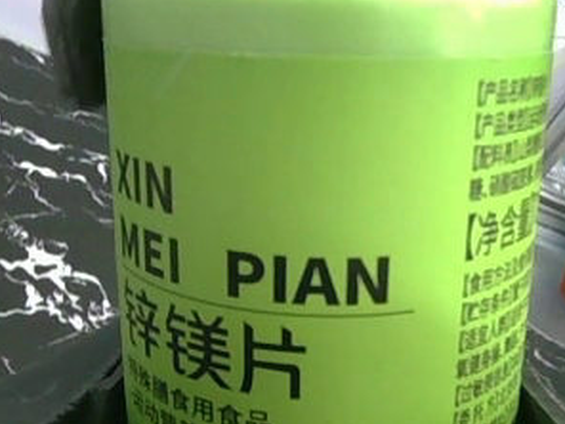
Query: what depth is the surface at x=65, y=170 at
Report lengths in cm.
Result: Approximately 62.6cm.
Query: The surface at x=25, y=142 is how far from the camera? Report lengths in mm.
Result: I'd say 631mm.
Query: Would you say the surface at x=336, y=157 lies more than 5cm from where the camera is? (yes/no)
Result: yes
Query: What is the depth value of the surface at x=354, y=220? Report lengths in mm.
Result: 69mm, roughly.
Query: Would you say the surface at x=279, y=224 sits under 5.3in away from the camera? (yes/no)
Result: yes
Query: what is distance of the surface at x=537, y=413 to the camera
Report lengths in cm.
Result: The camera is 8.6cm from the surface at x=537, y=413.
